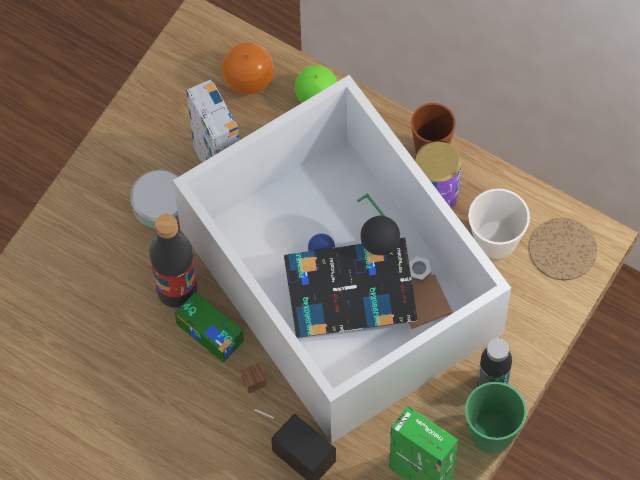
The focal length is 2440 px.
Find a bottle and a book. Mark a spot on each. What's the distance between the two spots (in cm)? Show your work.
Bottle: pixel (172, 263), depth ~ 341.2 cm
Book: pixel (349, 289), depth ~ 350.2 cm
Gap in the image plane ~ 25.1 cm
Depth gap = 350.2 - 341.2 = 9.0 cm
Straight-line distance = sqrt(gap in the image plane**2 + depth gap**2) = sqrt(25.1**2 + 9.0**2) = 26.7 cm
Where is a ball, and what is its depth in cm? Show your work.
Location: (380, 235)
Edge pixels: (360, 236), (399, 236)
Apparent size = 399 - 360 = 39 px
Physical size ~ 5.5 cm
Distance from the camera = focal length * physical size / apparent size = 2440 * 5.5 / 39 = 344.1 cm
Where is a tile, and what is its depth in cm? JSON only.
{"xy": [429, 302], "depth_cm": 353.7}
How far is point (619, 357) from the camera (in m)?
4.438
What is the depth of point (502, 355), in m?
3.366
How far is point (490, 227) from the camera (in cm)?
359.0
